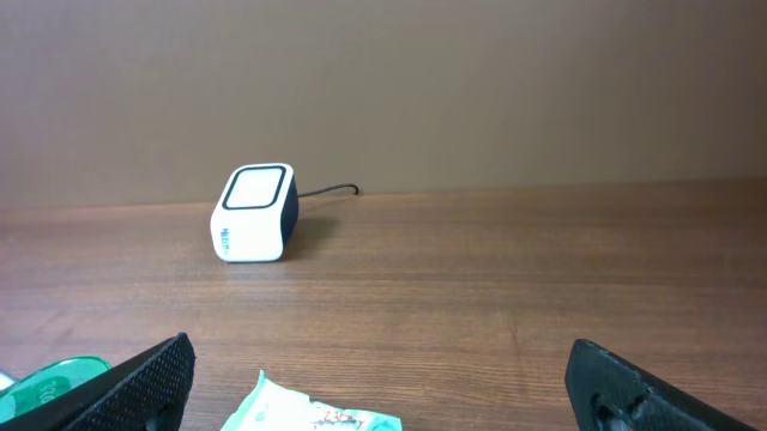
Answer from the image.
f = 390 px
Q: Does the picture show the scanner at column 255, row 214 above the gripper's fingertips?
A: yes
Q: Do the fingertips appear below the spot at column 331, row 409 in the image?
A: no
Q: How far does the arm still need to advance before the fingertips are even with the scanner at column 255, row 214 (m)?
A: 0.35
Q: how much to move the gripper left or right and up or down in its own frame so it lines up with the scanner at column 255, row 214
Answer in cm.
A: left 15, down 12
